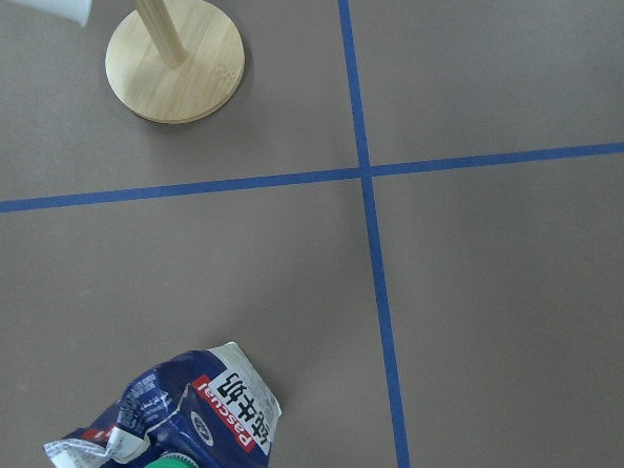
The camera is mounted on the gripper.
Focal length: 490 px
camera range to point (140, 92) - 0.45 m
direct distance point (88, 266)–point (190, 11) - 0.25 m
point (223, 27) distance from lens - 0.46 m
